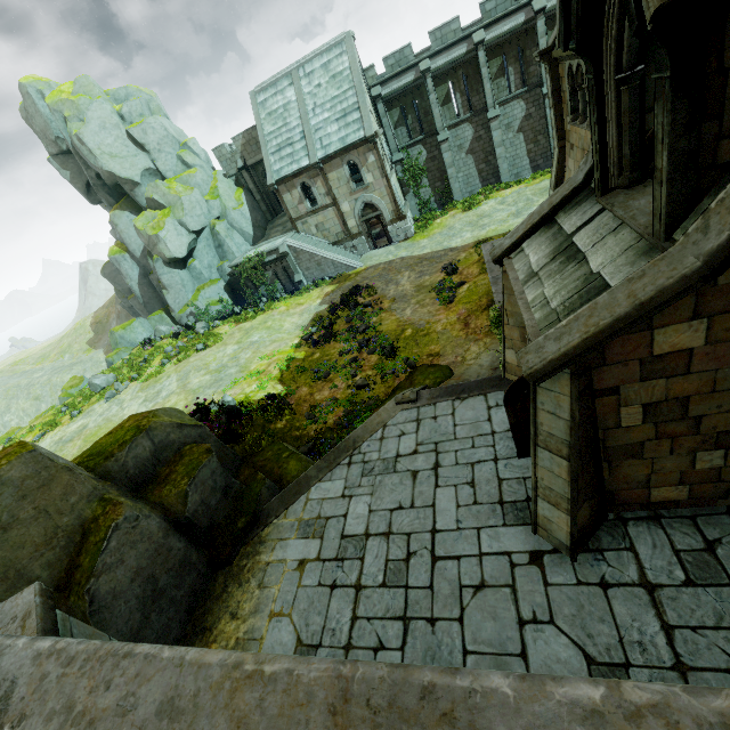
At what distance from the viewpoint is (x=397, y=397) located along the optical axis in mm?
11891

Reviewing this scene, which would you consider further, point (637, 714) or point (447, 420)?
point (447, 420)

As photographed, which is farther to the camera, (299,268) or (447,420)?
(299,268)

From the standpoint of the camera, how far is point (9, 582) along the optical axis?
7.09 m

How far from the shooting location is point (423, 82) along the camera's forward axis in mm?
26359

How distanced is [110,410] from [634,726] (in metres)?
26.1

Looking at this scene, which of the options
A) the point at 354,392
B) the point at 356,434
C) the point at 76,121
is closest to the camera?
the point at 356,434

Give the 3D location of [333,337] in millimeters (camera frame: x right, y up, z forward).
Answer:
(-1720, 1532, 20016)

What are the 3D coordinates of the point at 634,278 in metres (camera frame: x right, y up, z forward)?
(3.28, 1.05, 4.43)

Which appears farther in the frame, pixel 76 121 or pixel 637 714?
pixel 76 121

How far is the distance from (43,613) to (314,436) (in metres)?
10.7

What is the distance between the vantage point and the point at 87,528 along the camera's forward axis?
8055 millimetres

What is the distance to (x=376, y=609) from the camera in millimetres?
7219

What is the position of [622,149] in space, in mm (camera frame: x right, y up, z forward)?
(4137, 3458, 5871)

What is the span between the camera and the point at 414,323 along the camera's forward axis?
17.8 metres

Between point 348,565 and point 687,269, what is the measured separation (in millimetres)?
7955

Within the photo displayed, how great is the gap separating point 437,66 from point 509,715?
33039 mm

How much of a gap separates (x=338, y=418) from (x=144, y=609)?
805cm

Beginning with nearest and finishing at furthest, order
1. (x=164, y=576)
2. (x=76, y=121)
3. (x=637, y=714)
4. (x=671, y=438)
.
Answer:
(x=637, y=714), (x=671, y=438), (x=164, y=576), (x=76, y=121)

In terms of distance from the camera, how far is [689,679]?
4934 millimetres

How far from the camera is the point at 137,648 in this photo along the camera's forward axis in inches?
113

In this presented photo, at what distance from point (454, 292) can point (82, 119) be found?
31986mm

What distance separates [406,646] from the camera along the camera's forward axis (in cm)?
654
